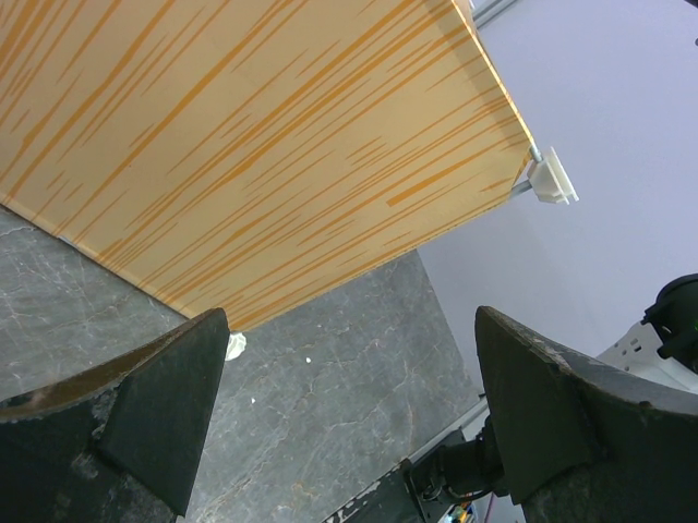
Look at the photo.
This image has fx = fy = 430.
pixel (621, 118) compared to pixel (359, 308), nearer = pixel (359, 308)
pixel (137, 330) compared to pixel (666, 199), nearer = pixel (137, 330)
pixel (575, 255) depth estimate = 80 centimetres
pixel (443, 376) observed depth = 75 centimetres
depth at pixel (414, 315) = 76 centimetres
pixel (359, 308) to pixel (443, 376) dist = 24 centimetres
